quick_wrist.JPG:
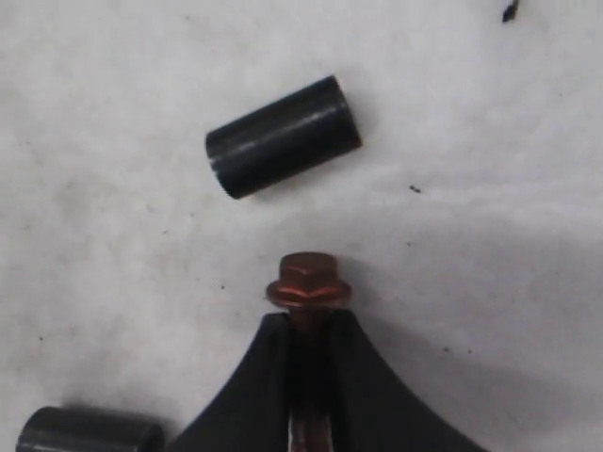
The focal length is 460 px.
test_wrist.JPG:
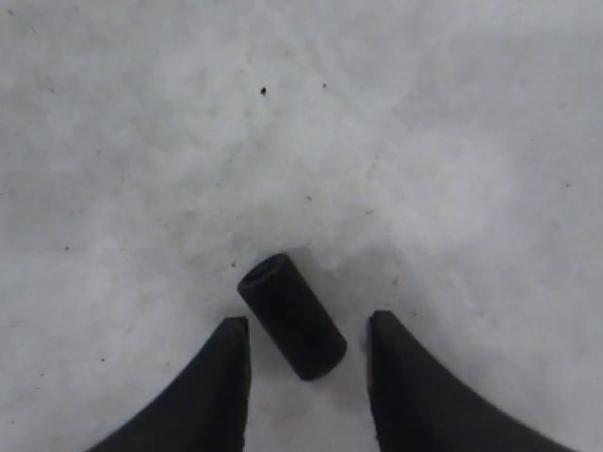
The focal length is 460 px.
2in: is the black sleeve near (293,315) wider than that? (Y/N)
N

